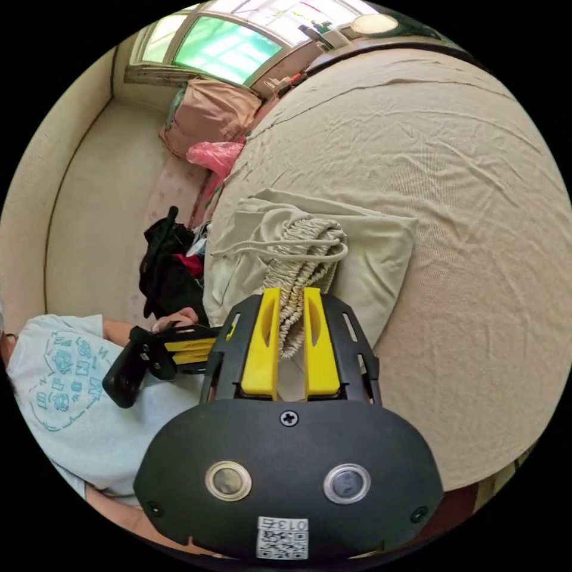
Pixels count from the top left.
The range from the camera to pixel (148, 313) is 73 cm.
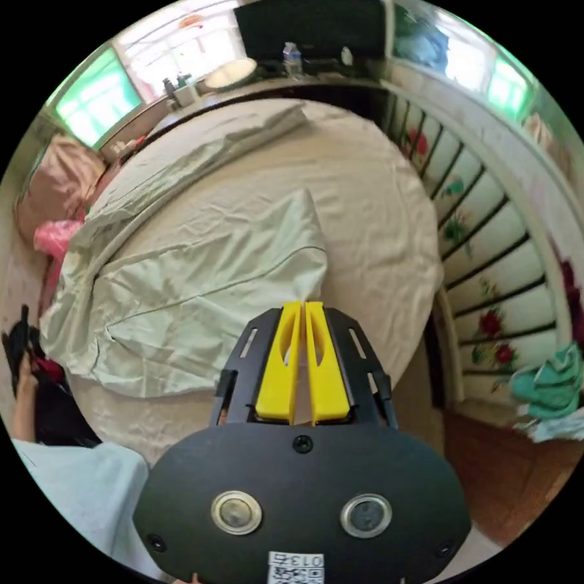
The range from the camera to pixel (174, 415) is 21 cm.
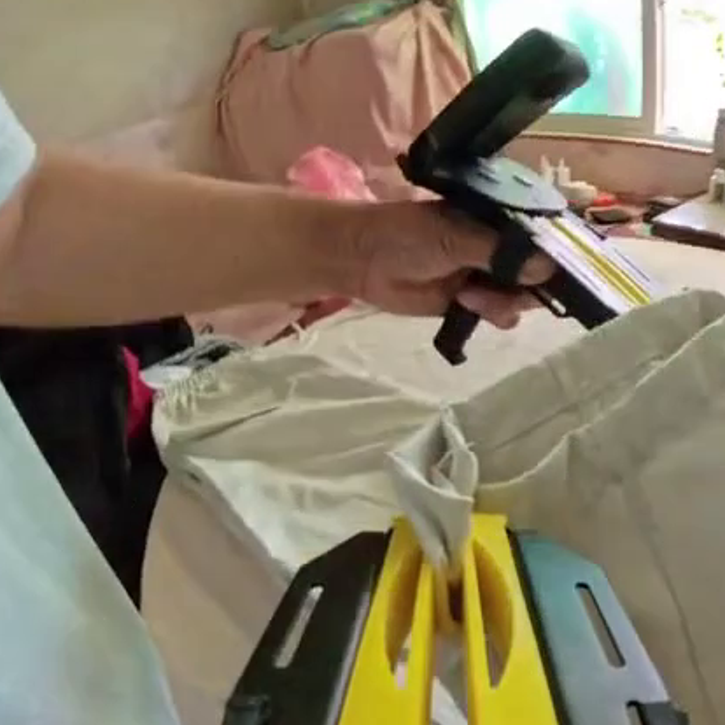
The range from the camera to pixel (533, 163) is 174 cm.
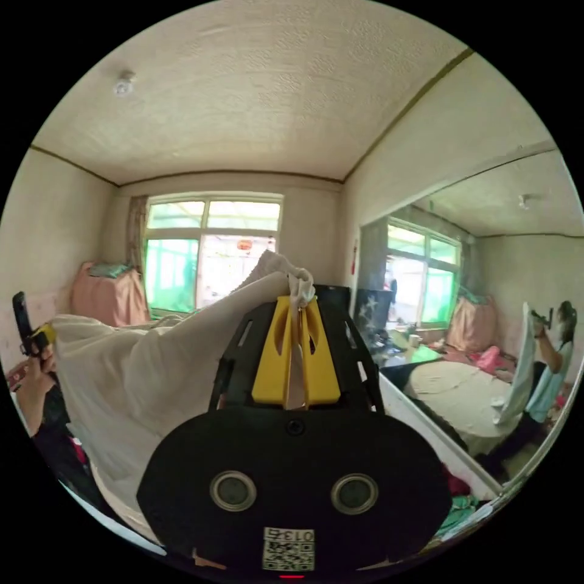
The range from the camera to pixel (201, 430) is 4 cm.
